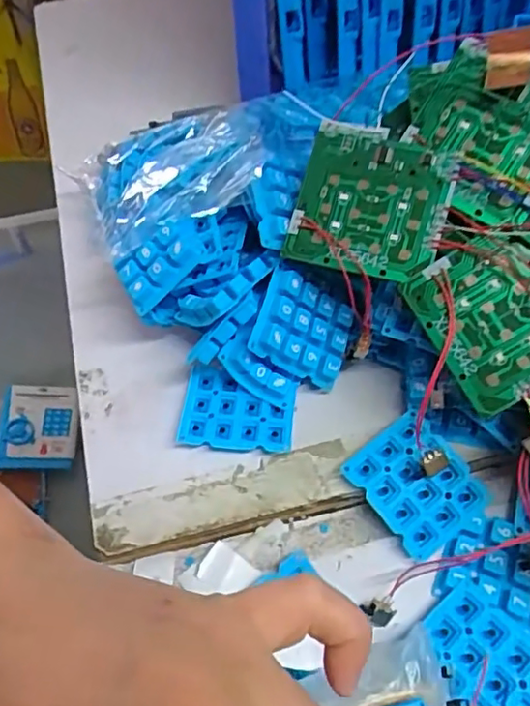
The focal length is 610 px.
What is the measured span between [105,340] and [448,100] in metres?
0.231

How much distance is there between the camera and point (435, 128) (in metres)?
0.304

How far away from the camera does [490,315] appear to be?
279 millimetres

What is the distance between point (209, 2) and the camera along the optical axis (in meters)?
0.664

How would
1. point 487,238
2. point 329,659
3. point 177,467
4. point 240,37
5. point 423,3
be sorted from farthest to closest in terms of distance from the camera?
point 240,37 → point 423,3 → point 177,467 → point 487,238 → point 329,659

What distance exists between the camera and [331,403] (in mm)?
340

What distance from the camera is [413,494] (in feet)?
0.991

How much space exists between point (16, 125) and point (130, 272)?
4.242 feet

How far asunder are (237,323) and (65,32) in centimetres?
47.4

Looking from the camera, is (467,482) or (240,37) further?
(240,37)

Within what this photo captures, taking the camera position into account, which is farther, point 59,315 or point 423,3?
point 59,315

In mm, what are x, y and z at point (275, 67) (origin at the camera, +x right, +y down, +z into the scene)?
(8, -234, 506)

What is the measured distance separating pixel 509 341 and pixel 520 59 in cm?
13.1

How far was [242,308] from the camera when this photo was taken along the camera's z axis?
1.016 ft

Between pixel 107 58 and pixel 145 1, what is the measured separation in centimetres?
8.3

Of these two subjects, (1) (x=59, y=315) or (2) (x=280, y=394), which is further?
(1) (x=59, y=315)

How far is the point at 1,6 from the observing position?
120.5 cm

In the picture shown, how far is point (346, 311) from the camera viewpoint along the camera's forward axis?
33.9 cm

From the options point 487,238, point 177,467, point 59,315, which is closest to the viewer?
point 487,238

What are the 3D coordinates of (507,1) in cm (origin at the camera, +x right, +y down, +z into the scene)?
(17.5, -25.4, 45.1)

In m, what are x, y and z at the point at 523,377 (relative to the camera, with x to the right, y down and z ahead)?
(0.115, 0.011, 0.274)

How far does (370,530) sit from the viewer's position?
0.310 metres

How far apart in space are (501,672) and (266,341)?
0.181 metres
